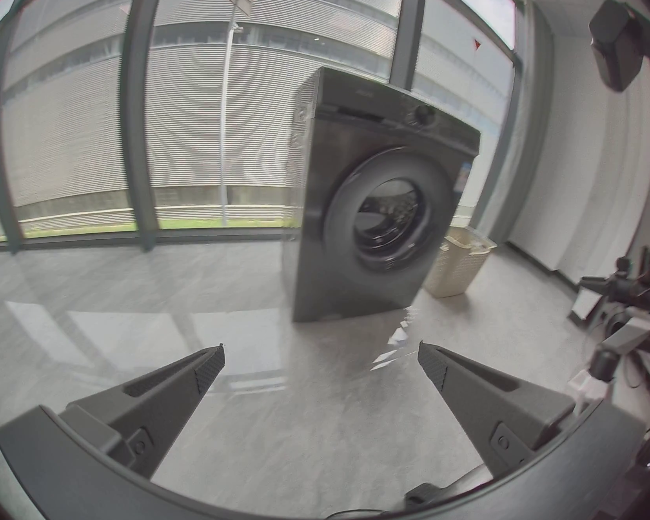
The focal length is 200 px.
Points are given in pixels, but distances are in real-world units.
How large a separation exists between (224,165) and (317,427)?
4.265 feet

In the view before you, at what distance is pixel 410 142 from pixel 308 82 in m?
0.314

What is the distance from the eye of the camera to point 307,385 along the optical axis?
1.999 feet

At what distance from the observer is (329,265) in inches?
25.67

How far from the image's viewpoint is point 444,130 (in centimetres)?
47.3

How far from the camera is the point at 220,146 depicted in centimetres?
96.2

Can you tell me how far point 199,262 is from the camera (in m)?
1.010

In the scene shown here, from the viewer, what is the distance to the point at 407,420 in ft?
1.766

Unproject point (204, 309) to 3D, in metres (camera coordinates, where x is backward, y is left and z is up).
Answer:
(-0.771, 0.508, -0.215)

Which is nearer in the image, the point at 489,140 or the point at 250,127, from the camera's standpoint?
the point at 250,127

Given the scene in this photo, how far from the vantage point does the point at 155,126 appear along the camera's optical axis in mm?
752

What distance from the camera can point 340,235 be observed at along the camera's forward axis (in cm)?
59.5

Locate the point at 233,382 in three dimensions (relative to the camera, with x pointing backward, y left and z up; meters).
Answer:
(-0.562, 0.288, -0.398)

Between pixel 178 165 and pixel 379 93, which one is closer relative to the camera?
pixel 379 93

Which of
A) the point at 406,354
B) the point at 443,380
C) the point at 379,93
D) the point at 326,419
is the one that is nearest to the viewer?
the point at 443,380

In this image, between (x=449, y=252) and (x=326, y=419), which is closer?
(x=326, y=419)

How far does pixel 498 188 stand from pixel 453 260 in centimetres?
143.6

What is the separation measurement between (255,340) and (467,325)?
103.5cm

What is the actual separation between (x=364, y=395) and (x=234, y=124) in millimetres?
1389

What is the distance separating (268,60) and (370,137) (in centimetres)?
91.1

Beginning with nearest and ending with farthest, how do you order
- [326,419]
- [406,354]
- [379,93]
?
[379,93]
[326,419]
[406,354]

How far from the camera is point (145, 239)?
37.02 inches

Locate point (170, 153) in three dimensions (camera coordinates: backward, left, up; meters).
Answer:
(-0.876, 0.875, 0.590)
